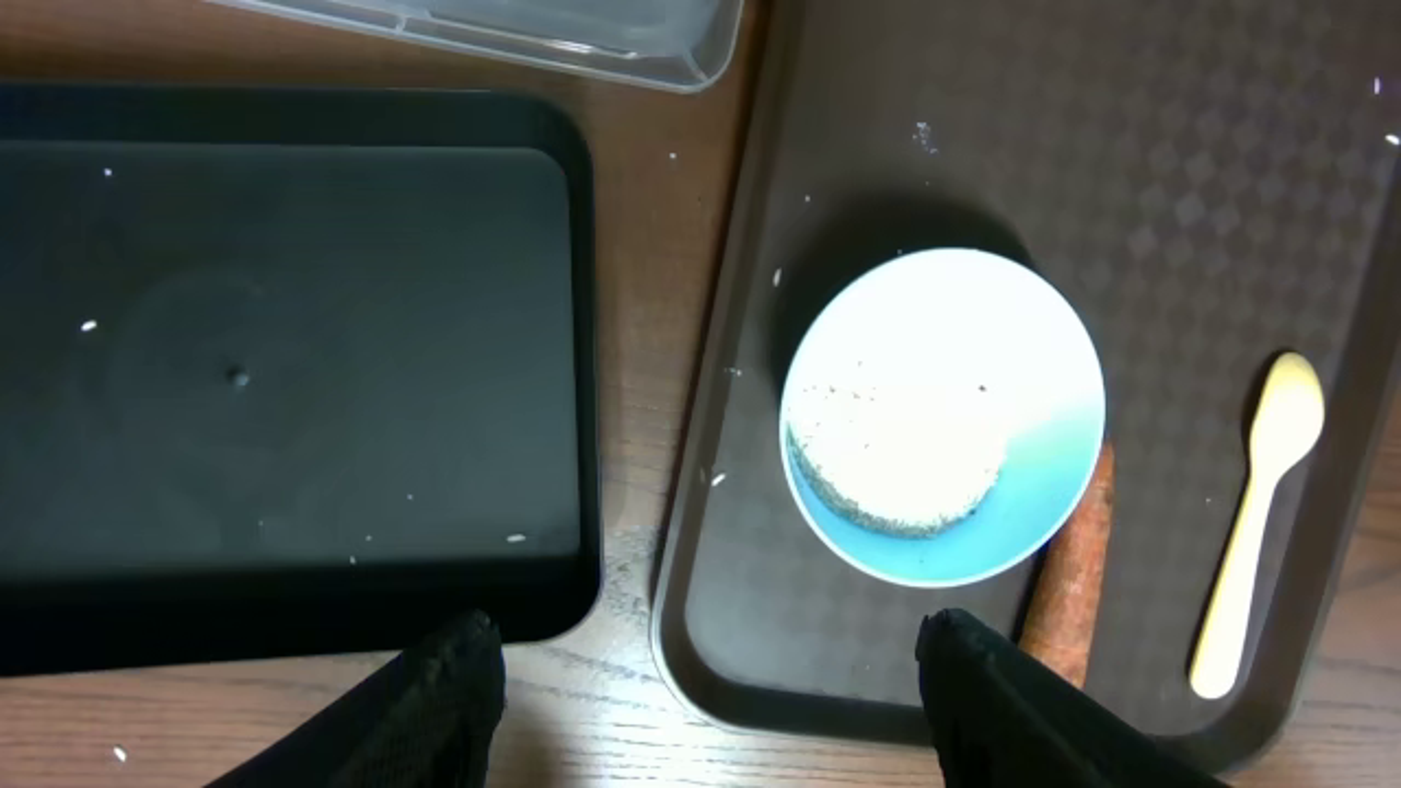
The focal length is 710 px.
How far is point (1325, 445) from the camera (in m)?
0.32
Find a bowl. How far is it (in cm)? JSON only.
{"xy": [1054, 416], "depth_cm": 27.1}
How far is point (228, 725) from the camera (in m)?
0.28
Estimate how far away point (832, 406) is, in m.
0.28
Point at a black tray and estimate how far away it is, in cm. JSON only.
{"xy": [285, 329], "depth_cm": 26.2}
